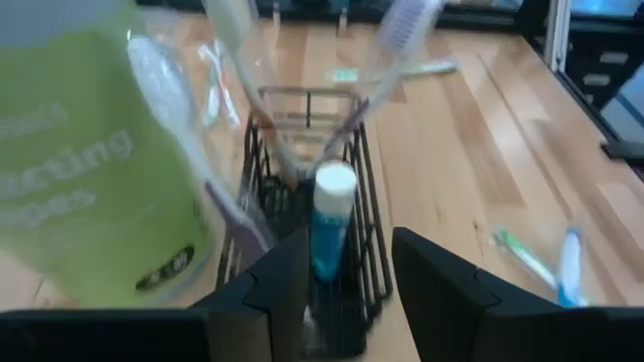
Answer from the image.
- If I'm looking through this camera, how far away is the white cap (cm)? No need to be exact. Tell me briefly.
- 18 cm.
